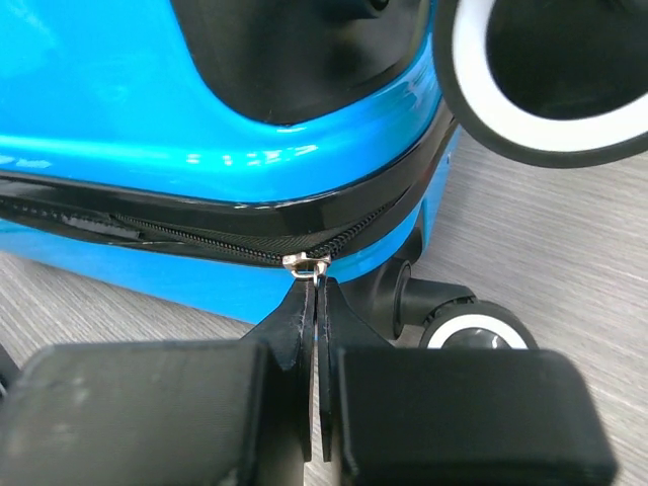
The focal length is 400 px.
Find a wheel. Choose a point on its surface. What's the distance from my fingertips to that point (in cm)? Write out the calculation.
Where the fingertips would meet: pixel (318, 290), depth ≈ 14.9 cm
Wheel: pixel (480, 324), depth ≈ 18.6 cm
Ahead = object depth − fingertip depth = 18.6 − 14.9 = 3.7 cm
Right of the fingertips ≈ 7.6 cm
Down from the fingertips ≈ 2.1 cm
Total distance = √(ahead² + right² + down²) = √(3.7² + 7.6² + 2.1²) = 8.7 cm
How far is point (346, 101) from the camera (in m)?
0.107
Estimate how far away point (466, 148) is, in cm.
35.0
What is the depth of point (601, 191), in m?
0.294
